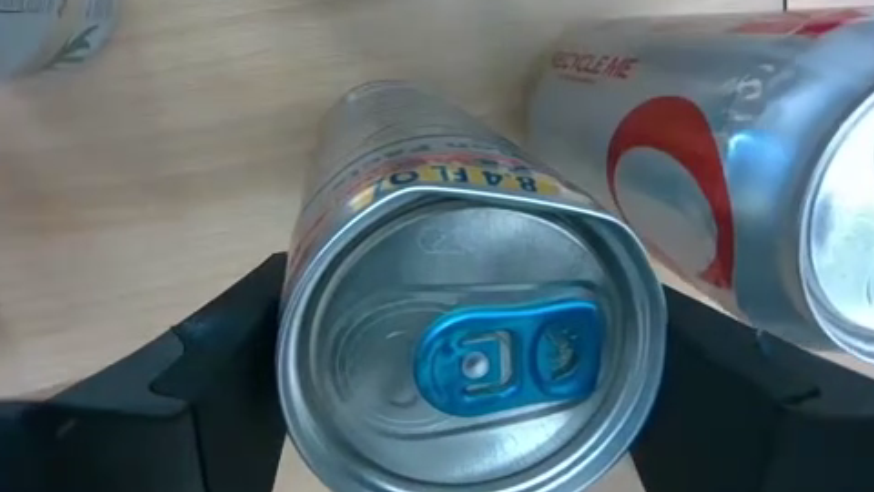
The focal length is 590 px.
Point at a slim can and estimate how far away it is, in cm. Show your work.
Location: (443, 192)
Edges: (283, 291), (661, 291)
Size in the image = 661 - 283 = 378 px
True size ≈ 5.0 cm
Depth = focal length × true size / size in the image = 590 × 5.0 / 378 = 7.8 cm
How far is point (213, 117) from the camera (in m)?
0.19
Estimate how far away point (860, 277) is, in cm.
9.5
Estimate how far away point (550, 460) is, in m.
0.08
